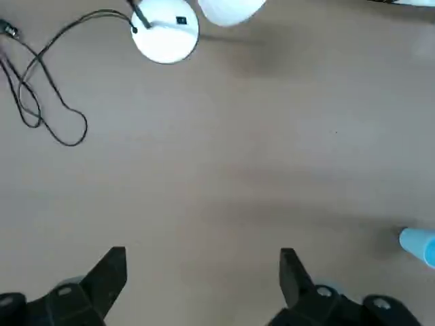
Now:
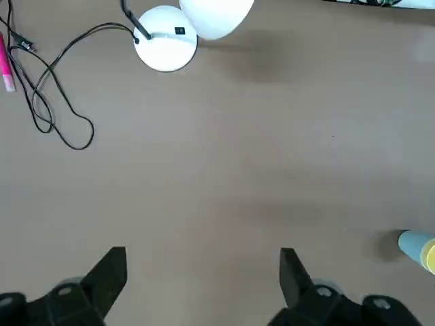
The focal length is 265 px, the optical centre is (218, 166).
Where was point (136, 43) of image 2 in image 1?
[134, 32]
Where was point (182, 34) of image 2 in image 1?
[184, 24]
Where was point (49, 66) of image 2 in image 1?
[37, 55]
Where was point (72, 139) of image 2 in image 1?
[63, 134]
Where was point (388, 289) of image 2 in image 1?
[388, 287]
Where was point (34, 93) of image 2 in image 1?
[20, 84]
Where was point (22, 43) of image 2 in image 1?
[7, 28]
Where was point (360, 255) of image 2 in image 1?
[362, 253]
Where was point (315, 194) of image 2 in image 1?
[318, 192]
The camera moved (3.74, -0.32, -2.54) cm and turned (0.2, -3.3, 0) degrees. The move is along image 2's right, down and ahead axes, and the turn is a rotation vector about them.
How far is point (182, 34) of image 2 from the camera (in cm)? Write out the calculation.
In image 1: (184, 24)
Lens distortion: small
With the camera's turn undone = (184, 24) rotated by (-0.2, 3.3, 0) degrees = (199, 26)
Shift in x = 199 - 182 = 17 px
Pixels from centre = 199 - 218 = -19 px
Depth = (focal length * move right - pixels from centre * move ahead) / shift = (265 * 3.74 - (-19) * (-2.54)) / 17 = (991.1 - 48.26) / 17 = 942.84 / 17 = 55.5 cm
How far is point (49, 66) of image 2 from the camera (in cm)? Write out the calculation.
In image 1: (37, 55)
Lens distortion: small
With the camera's turn undone = (37, 55) rotated by (-0.2, 3.3, 0) degrees = (59, 60)
Shift in x = 59 - 49 = 10 px
Pixels from centre = 59 - 218 = -159 px
Depth = (focal length * move right - pixels from centre * move ahead) / shift = (265 * 3.74 - (-159) * (-2.54)) / 10 = (991.1 - 403.86) / 10 = 587.24 / 10 = 58.7 cm
